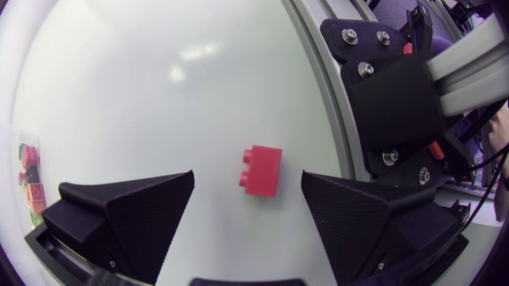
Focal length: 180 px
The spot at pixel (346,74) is 45 mm above the table.
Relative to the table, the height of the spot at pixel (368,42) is 46 mm.
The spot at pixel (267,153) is 32 mm above the table.
